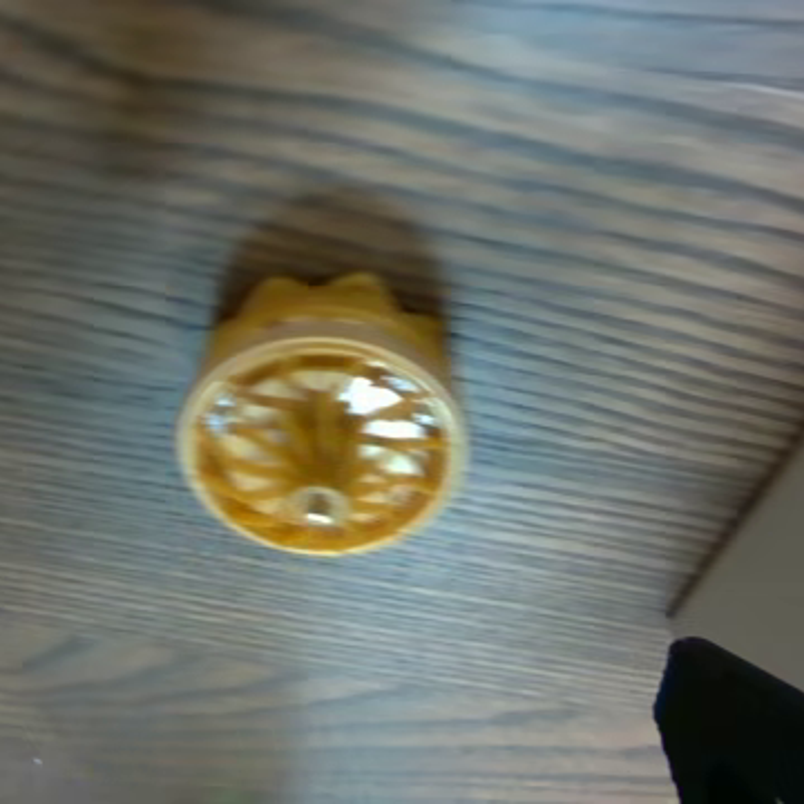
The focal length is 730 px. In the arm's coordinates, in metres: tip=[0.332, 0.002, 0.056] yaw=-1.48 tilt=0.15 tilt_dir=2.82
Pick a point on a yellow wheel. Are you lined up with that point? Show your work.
Yellow wheel: at (320, 423)
Where the gripper would land: (317, 511)
Error right in the picture ≈ -0.001 m
Error up in the picture ≈ 0.009 m
Picture right, in the arm's axes = (cos(yaw), sin(yaw)) = (cos(-1.48), sin(-1.48)) = (0.091, -0.996)
Picture up, in the arm's axes = (-sin(yaw), cos(yaw)) = (0.996, 0.091)
Move = error right × picture right + error up × picture up = -0.001 × (0.091, -0.996) + 0.009 × (0.996, 0.091) = (0.009, 0.002) m
Goal = tip + move = (0.332, 0.002) + (0.009, 0.002) = (0.341, 0.004) m
Length of the move = √(0.009² + 0.002²) = 0.009 m
Lined up (within 0.02 m)? 0.009 < 0.02, so yes
